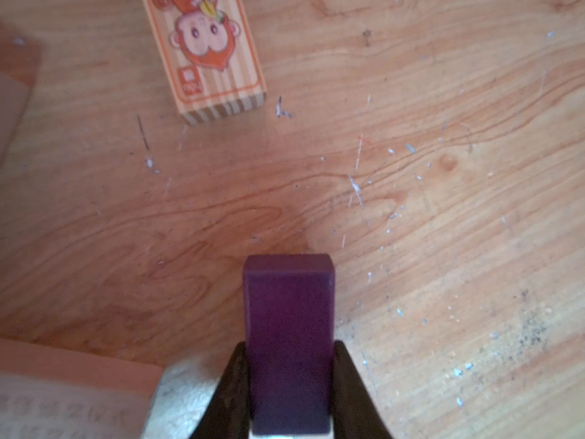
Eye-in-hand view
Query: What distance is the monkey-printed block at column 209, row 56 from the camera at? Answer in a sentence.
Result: Relative to the camera, the monkey-printed block at column 209, row 56 sits at a depth of 8.0 cm.
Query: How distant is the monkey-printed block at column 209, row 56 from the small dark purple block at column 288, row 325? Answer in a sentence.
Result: Taking depth into account, the small dark purple block at column 288, row 325 and the monkey-printed block at column 209, row 56 are 8.5 cm apart.
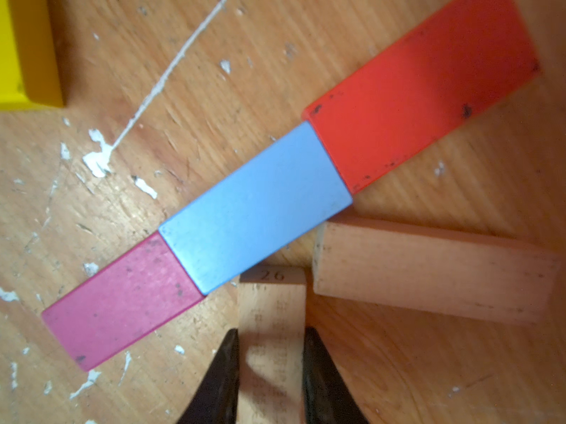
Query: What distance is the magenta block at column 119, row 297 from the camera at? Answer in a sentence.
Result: Relative to the camera, the magenta block at column 119, row 297 sits at a depth of 8.6 cm.
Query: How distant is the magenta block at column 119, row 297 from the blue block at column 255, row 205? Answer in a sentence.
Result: Taking depth into account, the blue block at column 255, row 205 and the magenta block at column 119, row 297 are 6.1 cm apart.
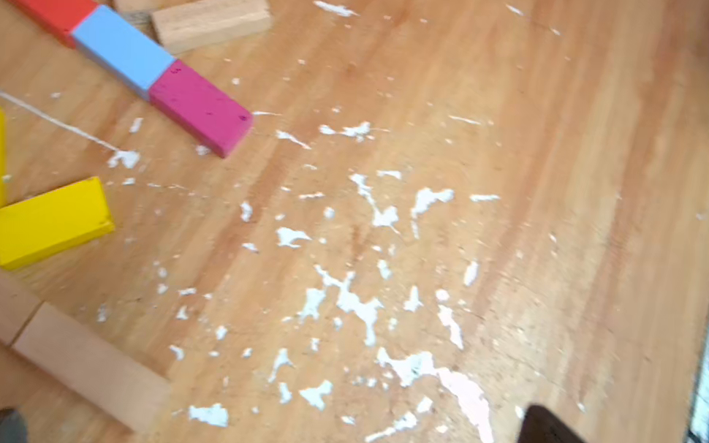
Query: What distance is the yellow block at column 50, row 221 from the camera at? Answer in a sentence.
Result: Relative to the camera, the yellow block at column 50, row 221 sits at a depth of 24.0 cm.
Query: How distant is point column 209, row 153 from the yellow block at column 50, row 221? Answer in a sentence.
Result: Taking depth into account, the yellow block at column 50, row 221 and point column 209, row 153 are 9.6 cm apart.
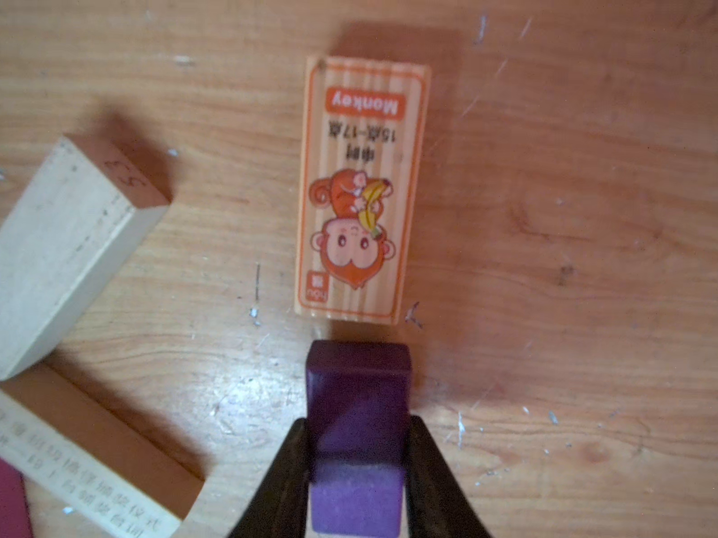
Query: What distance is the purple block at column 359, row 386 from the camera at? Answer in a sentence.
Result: Relative to the camera, the purple block at column 359, row 386 sits at a depth of 8.3 cm.
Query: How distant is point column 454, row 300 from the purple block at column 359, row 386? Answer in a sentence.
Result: Taking depth into account, the purple block at column 359, row 386 and point column 454, row 300 are 3.8 cm apart.
